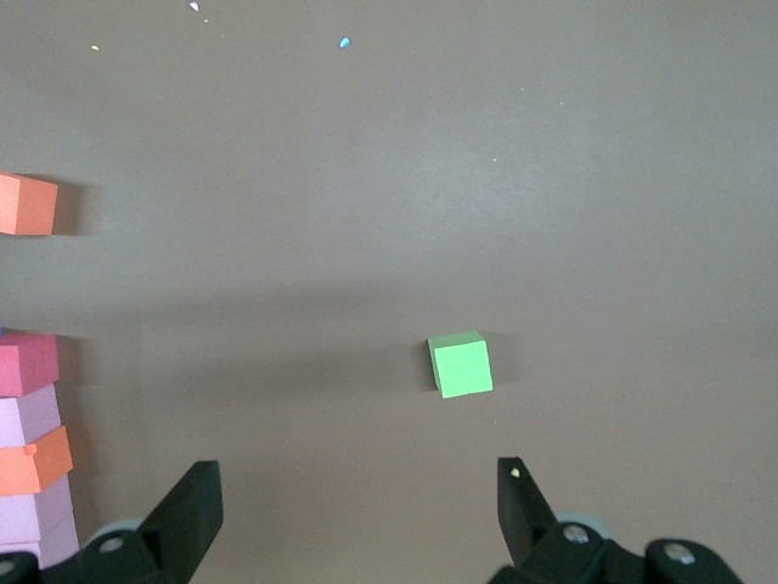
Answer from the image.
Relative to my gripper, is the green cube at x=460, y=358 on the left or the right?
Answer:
Right.
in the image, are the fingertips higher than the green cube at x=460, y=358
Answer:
No.
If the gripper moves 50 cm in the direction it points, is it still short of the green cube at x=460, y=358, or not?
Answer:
No.
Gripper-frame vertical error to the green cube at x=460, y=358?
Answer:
Down by 5.6 cm.
